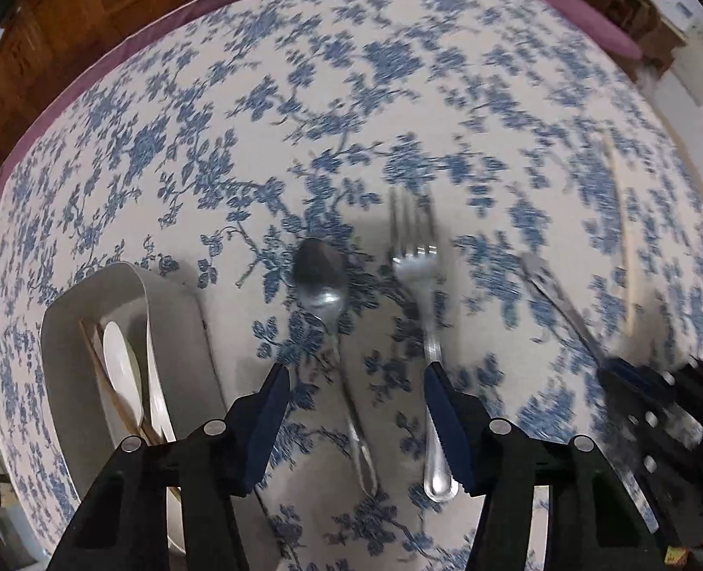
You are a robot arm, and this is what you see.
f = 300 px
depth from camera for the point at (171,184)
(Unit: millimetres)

191

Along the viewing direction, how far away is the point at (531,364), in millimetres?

149

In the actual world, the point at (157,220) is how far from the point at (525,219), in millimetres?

255

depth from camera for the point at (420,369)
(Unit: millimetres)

153

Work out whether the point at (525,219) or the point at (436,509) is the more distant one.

point at (525,219)

